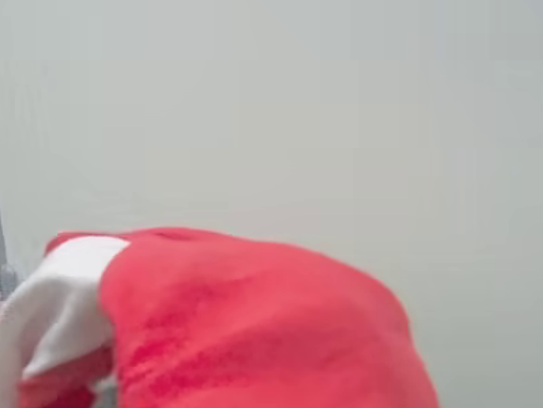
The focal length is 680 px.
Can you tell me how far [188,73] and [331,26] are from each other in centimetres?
18.8

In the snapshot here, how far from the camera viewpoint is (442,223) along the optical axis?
71.5 centimetres

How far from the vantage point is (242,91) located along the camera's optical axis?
31.93 inches

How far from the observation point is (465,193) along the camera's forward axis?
700 mm

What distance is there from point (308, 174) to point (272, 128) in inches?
2.66

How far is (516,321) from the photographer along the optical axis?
2.267 feet

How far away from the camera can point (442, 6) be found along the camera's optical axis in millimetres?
689

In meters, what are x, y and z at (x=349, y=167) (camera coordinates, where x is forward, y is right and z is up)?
(0.758, 0.078, 0.036)

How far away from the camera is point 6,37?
3.301 ft

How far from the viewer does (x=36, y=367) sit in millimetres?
128

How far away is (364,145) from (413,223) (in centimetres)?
9.5

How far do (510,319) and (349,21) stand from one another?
0.33 meters

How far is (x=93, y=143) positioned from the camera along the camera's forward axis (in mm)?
949

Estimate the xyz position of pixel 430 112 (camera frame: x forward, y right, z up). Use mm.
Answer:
(707, 145, 82)
